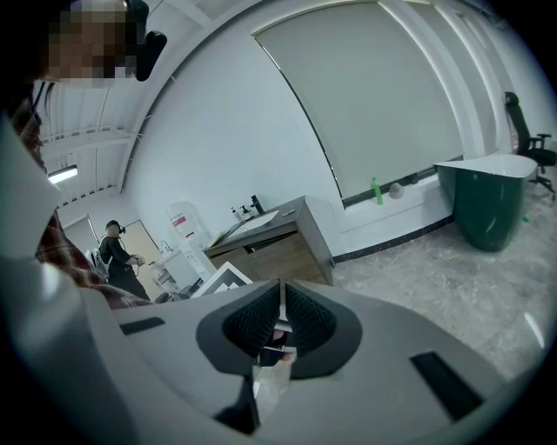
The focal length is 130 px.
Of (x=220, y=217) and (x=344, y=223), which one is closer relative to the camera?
(x=344, y=223)

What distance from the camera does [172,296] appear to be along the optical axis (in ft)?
6.317

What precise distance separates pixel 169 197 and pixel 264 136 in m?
1.680

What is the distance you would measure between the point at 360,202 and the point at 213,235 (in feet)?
5.708

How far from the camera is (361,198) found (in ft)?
3.819

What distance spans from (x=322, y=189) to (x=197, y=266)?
5.610 ft

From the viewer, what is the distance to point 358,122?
0.852 meters

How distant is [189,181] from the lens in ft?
4.481

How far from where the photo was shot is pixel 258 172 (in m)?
1.104

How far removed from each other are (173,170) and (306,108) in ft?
5.614

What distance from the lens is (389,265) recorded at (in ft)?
2.866

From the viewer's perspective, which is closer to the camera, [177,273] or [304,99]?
[304,99]

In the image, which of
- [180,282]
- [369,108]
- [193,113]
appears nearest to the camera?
[369,108]

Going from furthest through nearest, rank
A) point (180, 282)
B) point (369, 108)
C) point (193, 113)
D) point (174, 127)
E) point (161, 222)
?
1. point (161, 222)
2. point (180, 282)
3. point (174, 127)
4. point (193, 113)
5. point (369, 108)

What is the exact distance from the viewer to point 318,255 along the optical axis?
2.556 feet

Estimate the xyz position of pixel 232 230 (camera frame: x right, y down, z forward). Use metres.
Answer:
(-0.406, 0.119, 1.086)

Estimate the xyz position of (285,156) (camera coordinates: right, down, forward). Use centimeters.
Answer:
(4.0, -48.2, 99.6)

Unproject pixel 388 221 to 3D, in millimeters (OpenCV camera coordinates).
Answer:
(938, 38, 946)

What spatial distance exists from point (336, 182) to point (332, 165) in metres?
0.176

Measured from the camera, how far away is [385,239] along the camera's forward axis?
1.007 m

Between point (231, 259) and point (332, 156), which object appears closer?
point (231, 259)

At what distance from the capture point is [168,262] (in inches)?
62.23

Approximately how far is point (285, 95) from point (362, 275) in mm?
1594
